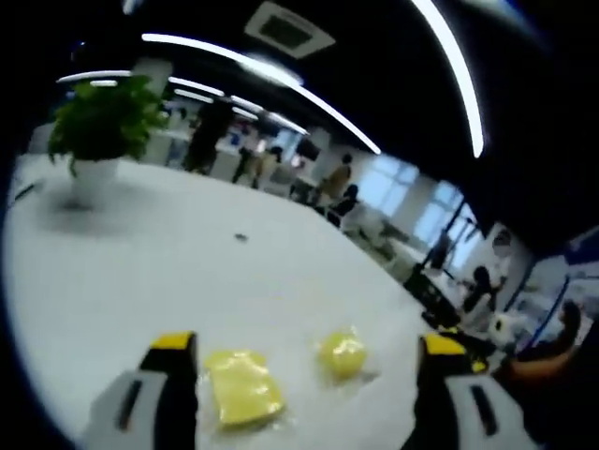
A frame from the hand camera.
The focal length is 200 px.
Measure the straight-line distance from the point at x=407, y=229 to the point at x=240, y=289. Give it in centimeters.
Looks like 442.4 centimeters.
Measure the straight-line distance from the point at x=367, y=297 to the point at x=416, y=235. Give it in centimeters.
Looks like 400.4 centimeters.
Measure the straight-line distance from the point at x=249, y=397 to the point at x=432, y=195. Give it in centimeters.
Looks like 478.8 centimeters.
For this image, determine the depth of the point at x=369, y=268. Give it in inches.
Around 32.1 inches.
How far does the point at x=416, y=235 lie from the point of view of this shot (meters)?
About 3.881 meters.
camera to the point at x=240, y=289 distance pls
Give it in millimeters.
Maybe 346 millimeters.
